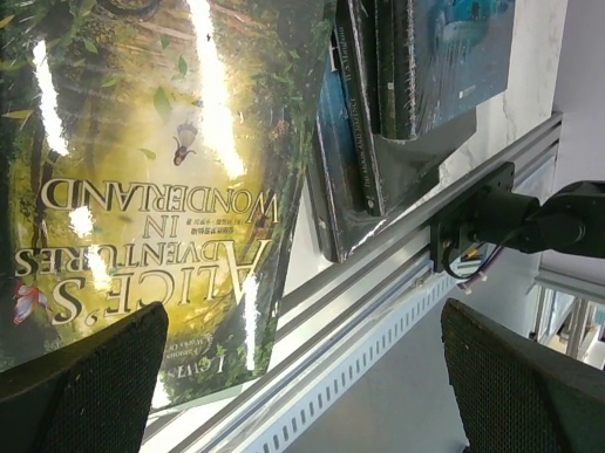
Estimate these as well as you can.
Prompt: Is the surface at (x=516, y=67) in excess of 1 m from the lens?
Response: no

Prompt: Is the surface at (x=45, y=450) in excess of 0.2 m from the lens?
Response: no

Prompt: Is the surface at (x=351, y=177) in excess of 0.6 m from the lens?
Response: no

Prompt: Is the surface at (x=155, y=363) in excess of 0.079 m from the lens?
Response: yes

Prompt: Is the surface at (x=51, y=76) in excess of 0.07 m from the lens?
Response: yes

Prompt: Is the surface at (x=312, y=335) in excess of 0.9 m from the lens?
Response: no

Prompt: how far apart the surface at (x=516, y=67) and the surface at (x=351, y=177)
No need to be exact. Use a full sentence.
Response: Measured point to point, the surface at (x=516, y=67) and the surface at (x=351, y=177) are 0.35 m apart.

